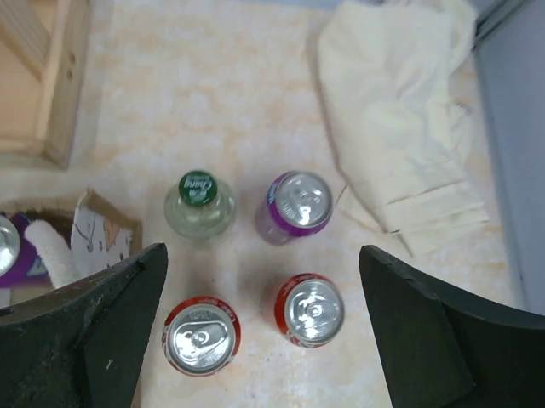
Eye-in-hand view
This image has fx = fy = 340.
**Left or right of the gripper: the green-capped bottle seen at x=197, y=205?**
left

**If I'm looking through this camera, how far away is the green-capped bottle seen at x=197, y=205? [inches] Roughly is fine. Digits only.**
9

